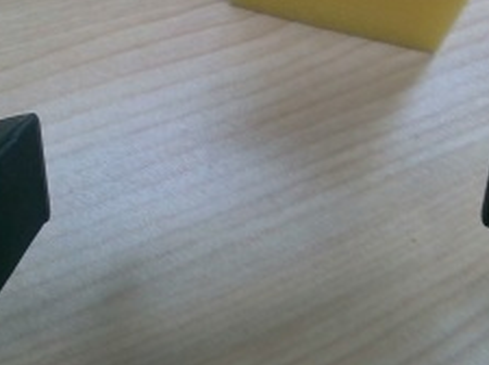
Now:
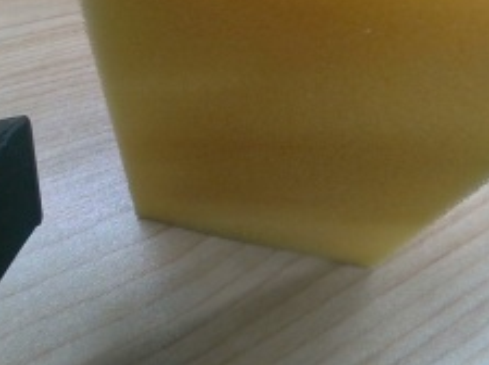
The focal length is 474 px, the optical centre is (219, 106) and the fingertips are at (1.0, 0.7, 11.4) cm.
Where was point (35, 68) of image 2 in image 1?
out of view
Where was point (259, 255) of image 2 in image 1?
[333, 39]
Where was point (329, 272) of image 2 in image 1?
[393, 56]
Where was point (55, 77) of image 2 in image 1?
out of view
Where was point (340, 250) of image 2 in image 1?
[402, 36]
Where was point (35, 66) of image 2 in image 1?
out of view
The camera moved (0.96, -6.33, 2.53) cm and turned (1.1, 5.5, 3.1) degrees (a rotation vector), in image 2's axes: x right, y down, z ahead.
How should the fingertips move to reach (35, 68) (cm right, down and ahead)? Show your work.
Match in image 1: out of view, so can't triangulate
Depth ≈ 16.2 cm
Right of the camera = (x - centre x) * depth / focal length = (35 - 219) * 16.2 / 474 = -6.3 cm
Down from the camera = (y - centre y) * depth / focal length = (68 - 106) * 16.2 / 474 = -1.3 cm
Offset = (right, down, depth) - fingertips = (-6.3, -1.3, 16.2) - (1.0, 0.7, 11.4) = (-7.3, -2.0, 4.8) cm
Between the fingers? no
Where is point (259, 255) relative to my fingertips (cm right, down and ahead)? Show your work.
Match in image 1: (333, 39)
Lens distortion: small
Corrected for the turn = (333, 39) rotated by (-1.1, -5.5, -3.1) degrees = (282, 45)
Parallax in y = 45 - 255 = -210 px
Pixels from centre = 45 - 106 = -61 px
Depth = (focal length * move down - pixels from centre * move ahead) / parallax = (474 * (-6.33) - (-61) * 2.53) / (-210) = (-3000.42 - (-154.33)) / (-210) = -2846.09 / (-210) = 13.6 cm
Right of the camera = (x - centre x) * depth / focal length = (259 - 219) * 13.6 / 474 = 1.1 cm
Down from the camera = (y - centre y) * depth / focal length = (255 - 106) * 13.6 / 474 = 4.3 cm
Offset = (right, down, depth) - fingertips = (1.1, 4.3, 13.6) - (1.0, 0.7, 11.4) = (0.1, 3.6, 2.2) cm
Between the fingers? no
